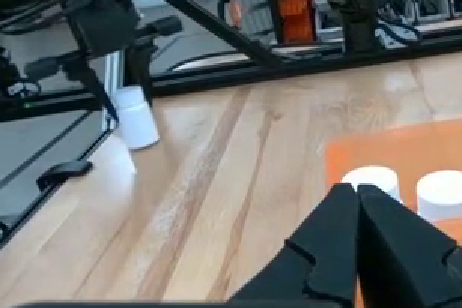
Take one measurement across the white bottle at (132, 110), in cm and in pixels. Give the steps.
Real size ~ 7.6 cm
Opposite edges: (127, 88), (142, 148)
Apparent size = sqrt((142 - 127)**2 + (148 - 88)**2) = 62 px
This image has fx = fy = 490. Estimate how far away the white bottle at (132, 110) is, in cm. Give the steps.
Distance from the camera = focal length * real size / apparent size = 490 * 7.6 / 62 = 60.1 cm
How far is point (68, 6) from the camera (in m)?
0.505
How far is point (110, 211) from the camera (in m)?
0.469
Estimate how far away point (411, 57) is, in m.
0.737
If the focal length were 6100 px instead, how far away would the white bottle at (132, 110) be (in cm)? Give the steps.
Distance from the camera = focal length * real size / apparent size = 6100 * 7.6 / 62 = 747.7 cm
